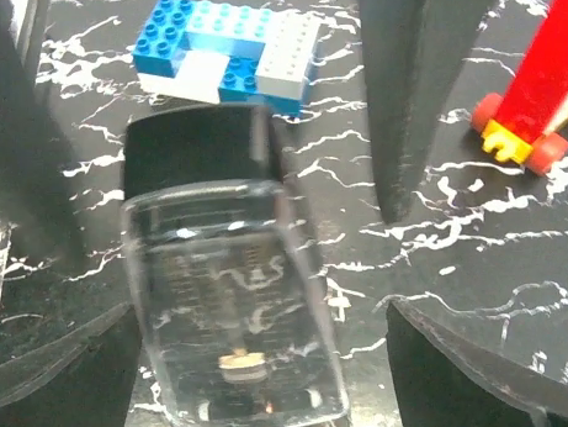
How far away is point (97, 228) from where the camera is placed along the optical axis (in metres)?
0.330

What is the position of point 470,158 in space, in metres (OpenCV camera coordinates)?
(0.132, -0.038, 0.349)

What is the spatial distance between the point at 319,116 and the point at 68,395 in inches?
12.21

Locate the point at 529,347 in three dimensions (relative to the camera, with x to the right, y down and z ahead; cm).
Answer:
(14.4, 7.9, 28.1)

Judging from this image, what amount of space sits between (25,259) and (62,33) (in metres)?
0.220

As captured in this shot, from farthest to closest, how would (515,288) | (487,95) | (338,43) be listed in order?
1. (338,43)
2. (487,95)
3. (515,288)

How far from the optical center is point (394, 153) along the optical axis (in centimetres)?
11.0

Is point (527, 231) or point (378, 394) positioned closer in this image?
point (378, 394)

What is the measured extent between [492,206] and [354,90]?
0.448 ft

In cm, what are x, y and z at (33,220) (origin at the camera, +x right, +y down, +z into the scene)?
(-5.9, 0.2, 11.2)

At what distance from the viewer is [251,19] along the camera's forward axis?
0.370 meters

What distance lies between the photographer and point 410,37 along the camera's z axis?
0.089m

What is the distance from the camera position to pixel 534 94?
0.970 ft

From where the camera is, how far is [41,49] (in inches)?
16.60

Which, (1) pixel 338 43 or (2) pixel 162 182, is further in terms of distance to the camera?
(1) pixel 338 43

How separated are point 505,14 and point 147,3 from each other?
1.024 ft

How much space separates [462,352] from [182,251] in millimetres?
64

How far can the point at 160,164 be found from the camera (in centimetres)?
11.1

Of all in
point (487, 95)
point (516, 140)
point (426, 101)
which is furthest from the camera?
point (487, 95)

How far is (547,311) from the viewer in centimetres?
29.2

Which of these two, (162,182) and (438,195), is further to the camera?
(438,195)

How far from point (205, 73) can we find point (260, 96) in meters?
0.047

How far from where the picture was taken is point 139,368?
28.1cm
